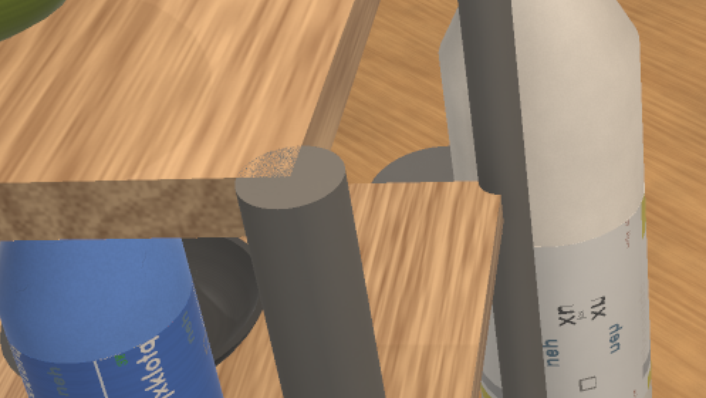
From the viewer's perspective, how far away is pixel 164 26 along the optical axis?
31.6 centimetres

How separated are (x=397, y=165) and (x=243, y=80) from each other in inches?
19.88

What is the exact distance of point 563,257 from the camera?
62.3 centimetres

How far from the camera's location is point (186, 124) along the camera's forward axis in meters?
0.280

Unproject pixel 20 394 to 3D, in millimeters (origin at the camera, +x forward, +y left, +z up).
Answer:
(516, 118, -70)

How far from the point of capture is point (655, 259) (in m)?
0.848

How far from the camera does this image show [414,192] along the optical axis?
584 mm

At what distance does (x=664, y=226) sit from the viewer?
0.873 meters

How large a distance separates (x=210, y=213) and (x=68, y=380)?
0.147 m

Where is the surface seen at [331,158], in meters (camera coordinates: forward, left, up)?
(0.262, 0.004, 0.007)

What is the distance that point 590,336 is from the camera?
650 mm

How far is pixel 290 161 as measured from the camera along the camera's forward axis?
0.263 meters

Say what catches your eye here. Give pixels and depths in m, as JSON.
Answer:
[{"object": "bottle", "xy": [121, 378], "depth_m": 0.398}]
